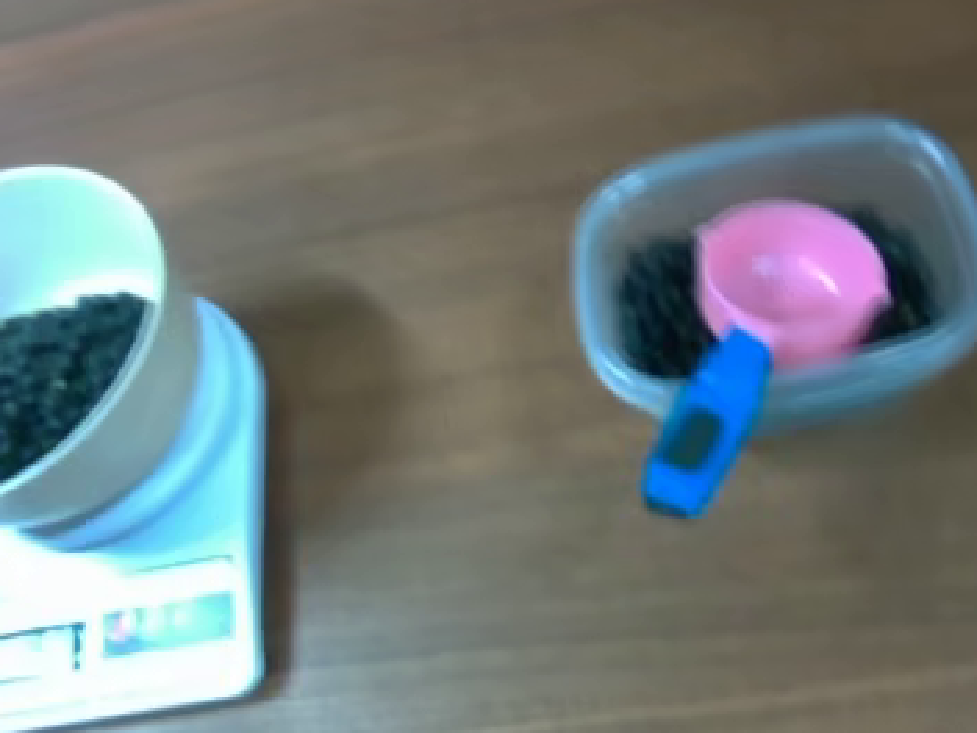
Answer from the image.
Want the thin blue handle closer to the image centre? Push it from which side, right or left?
=> Right.
Relative to the white scale located at 104,606, is steering to the right a move away from or toward it?
=> Away from.
Suppose the thin blue handle gets bumped rightward in the photo. Does that move it toward the centre?
=> No.
